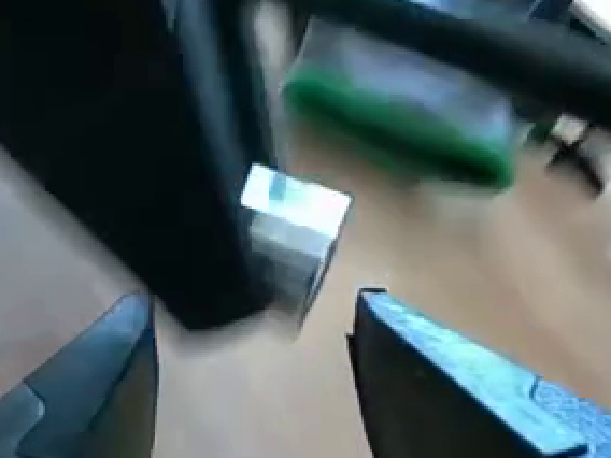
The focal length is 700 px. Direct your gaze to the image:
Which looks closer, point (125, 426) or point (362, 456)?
point (125, 426)

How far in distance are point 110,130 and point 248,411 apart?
0.315ft

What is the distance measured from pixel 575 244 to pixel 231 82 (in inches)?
8.81

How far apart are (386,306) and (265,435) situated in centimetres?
6.6

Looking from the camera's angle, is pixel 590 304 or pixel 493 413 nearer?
pixel 493 413

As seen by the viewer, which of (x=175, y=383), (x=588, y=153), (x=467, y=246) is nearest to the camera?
(x=175, y=383)

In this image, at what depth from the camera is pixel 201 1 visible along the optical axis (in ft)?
0.25

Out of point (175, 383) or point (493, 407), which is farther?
point (175, 383)

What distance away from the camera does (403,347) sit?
0.09 meters

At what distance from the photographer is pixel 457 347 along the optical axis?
0.289ft

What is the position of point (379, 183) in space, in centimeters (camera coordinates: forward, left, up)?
(24.3, -2.4, 1.6)

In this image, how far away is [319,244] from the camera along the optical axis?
0.306 feet

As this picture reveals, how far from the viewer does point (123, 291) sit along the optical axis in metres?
0.16

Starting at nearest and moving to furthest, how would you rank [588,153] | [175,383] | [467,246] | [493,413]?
[493,413], [175,383], [467,246], [588,153]

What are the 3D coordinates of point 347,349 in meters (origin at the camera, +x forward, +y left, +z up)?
(0.184, -0.010, -0.031)

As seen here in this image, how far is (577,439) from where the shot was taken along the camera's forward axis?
0.07 meters

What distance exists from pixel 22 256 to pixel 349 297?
0.09 m

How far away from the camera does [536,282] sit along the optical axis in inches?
9.80

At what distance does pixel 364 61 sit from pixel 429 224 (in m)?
0.06

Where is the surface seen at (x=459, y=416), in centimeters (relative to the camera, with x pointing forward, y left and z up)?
(7.6, -1.5, -1.9)

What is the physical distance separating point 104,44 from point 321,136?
0.17 m

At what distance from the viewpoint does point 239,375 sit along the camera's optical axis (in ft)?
0.53

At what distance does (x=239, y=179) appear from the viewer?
83 mm
